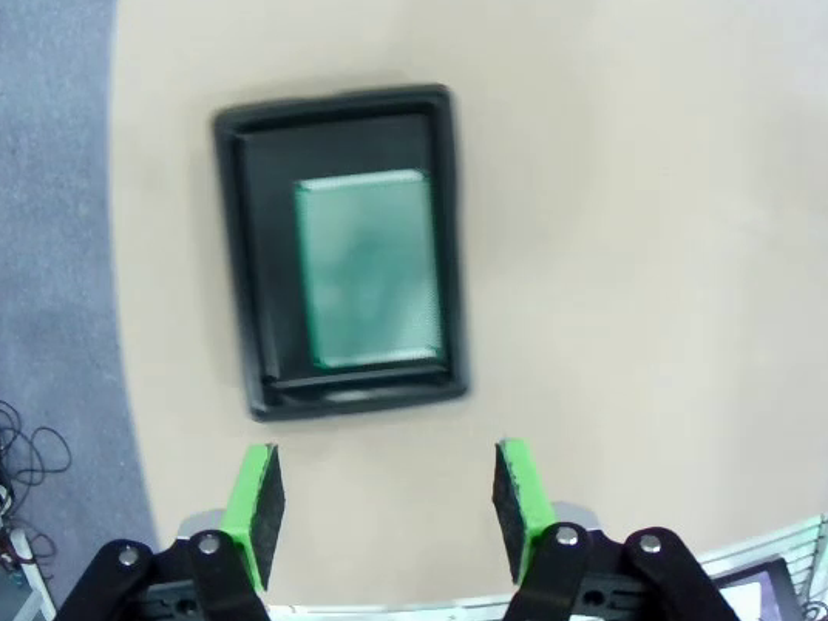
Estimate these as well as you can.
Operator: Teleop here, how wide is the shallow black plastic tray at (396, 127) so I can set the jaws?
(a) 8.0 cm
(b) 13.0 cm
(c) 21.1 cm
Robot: (b)
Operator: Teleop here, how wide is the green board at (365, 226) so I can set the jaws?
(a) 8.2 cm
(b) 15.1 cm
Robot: (a)
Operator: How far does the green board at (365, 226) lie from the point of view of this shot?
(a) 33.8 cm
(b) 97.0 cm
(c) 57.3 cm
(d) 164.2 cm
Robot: (a)
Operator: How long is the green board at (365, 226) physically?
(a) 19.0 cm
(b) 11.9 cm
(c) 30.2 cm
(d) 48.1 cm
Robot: (b)
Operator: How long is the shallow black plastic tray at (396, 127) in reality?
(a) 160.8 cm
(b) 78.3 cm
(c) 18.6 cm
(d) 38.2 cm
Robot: (c)
